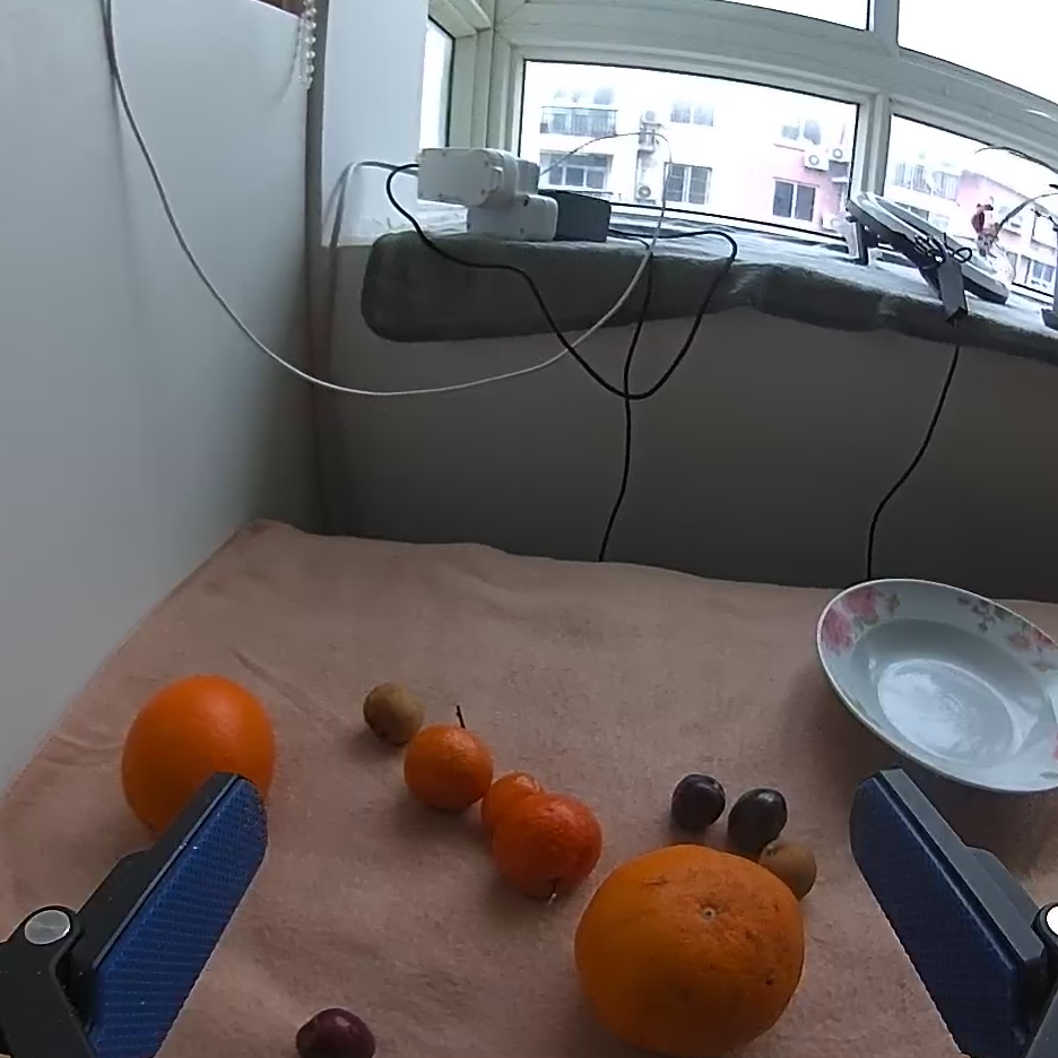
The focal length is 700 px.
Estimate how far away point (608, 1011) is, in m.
0.179
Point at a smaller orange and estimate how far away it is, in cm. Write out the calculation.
Location: (444, 763)
Opposite edges: (404, 767), (493, 767)
Apparent size = 493 - 404 = 89 px
True size: about 3.7 cm
Distance from the camera = focal length * true size / apparent size = 700 * 3.7 / 89 = 29.1 cm
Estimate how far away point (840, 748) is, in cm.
32.2
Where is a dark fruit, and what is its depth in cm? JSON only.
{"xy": [337, 1045], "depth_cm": 17.0}
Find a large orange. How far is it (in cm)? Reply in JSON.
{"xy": [688, 947], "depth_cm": 17.6}
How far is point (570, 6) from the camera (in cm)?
92.2
